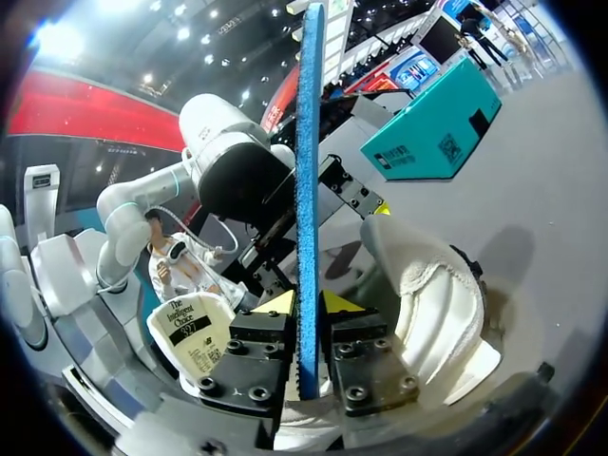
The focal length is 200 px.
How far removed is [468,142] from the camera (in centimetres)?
26.6

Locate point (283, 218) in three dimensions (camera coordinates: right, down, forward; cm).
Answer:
(-2.1, -0.1, 18.5)

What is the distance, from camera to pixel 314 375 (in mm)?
68

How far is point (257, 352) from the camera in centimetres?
6.4

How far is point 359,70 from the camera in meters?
6.095

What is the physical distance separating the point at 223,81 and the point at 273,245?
6.408m

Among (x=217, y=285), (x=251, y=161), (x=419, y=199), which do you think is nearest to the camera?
(x=251, y=161)

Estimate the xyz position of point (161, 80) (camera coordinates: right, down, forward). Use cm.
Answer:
(-365.4, -353.1, 317.0)

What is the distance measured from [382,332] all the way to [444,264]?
4.3 cm

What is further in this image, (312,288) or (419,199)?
(419,199)

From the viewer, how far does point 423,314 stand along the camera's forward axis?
69mm

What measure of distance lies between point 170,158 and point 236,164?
6.385 metres

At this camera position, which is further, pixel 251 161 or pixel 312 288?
pixel 251 161

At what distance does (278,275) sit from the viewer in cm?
17.8

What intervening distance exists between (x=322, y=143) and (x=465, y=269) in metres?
2.596

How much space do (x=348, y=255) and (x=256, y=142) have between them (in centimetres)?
34.0

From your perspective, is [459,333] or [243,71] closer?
[459,333]

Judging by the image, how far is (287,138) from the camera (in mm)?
2576

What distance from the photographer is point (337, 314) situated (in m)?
0.084

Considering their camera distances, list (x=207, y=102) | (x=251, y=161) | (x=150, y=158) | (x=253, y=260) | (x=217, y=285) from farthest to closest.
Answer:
1. (x=150, y=158)
2. (x=217, y=285)
3. (x=207, y=102)
4. (x=253, y=260)
5. (x=251, y=161)

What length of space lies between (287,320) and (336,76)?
8.279 m

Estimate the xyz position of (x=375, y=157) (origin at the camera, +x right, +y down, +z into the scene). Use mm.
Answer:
(205, -184, 550)

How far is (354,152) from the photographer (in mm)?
2442
